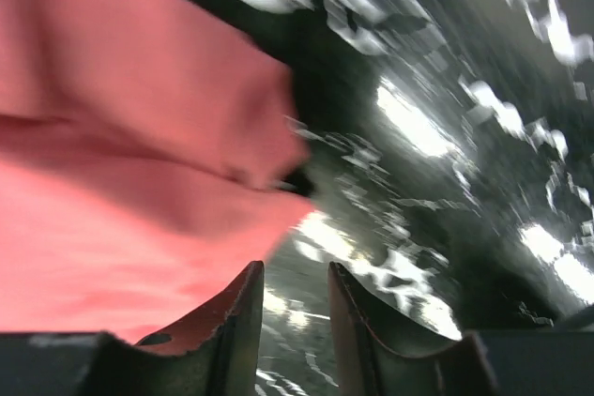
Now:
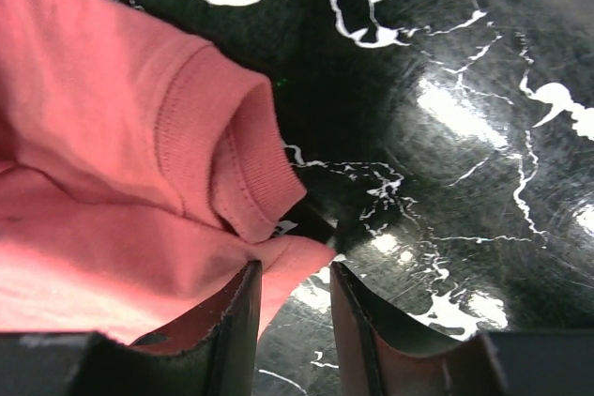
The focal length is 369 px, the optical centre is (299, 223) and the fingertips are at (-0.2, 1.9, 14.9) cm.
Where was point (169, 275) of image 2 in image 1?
[179, 216]
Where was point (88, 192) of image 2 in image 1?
[121, 143]
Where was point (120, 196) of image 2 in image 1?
[147, 147]
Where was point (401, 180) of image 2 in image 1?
[368, 149]
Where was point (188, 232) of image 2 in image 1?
[198, 179]
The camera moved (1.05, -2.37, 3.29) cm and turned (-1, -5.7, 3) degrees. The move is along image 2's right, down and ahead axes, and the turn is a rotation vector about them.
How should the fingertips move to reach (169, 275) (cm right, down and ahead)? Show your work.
Match in image 1: (179, 216)
Lens distortion: small
Corrected for the turn = (179, 216) rotated by (1, 5.7, -3) degrees = (218, 215)
Disparity in y = 215 − 275 = -60 px
Pixels from centre = 215 − 223 = -8 px
Depth = (focal length × move down − pixels from centre × move ahead) / disparity = (369 × (-2.37) − (-8) × 3.29) / (-60) = (-874.53 − (-26.32)) / (-60) = -848.21 / (-60) = 14.1 cm
Right of the camera = (x − centre x) × depth / focal length = (169 − 299) × 14.1 / 369 = -5.0 cm
Down from the camera = (y − centre y) × depth / focal length = (275 − 223) × 14.1 / 369 = 2.0 cm
From the fingertips = (right, down, depth) − fingertips = (-5.0, 2.0, 14.1) − (-0.2, 1.9, 14.9) = (-4.8, 0.1, -0.8) cm
If I closed now, would that point be between the fingertips? maybe
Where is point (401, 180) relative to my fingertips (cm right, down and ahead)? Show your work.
Match in image 1: (368, 149)
Lens distortion: small
Corrected for the turn = (368, 149) rotated by (1, 5.7, -3) degrees = (403, 136)
Disparity in y = 136 − 180 = -44 px
Pixels from centre = 136 − 223 = -87 px
Depth = (focal length × move down − pixels from centre × move ahead) / disparity = (369 × (-2.37) − (-87) × 3.29) / (-44) = (-874.53 − (-286.23)) / (-44) = -588.3 / (-44) = 13.4 cm
Right of the camera = (x − centre x) × depth / focal length = (401 − 299) × 13.4 / 369 = 3.7 cm
Down from the camera = (y − centre y) × depth / focal length = (180 − 223) × 13.4 / 369 = -1.6 cm
From the fingertips = (right, down, depth) − fingertips = (3.7, -1.6, 13.4) − (-0.2, 1.9, 14.9) = (3.9, -3.5, -1.5) cm
If I closed now, would that point be between the fingertips? no
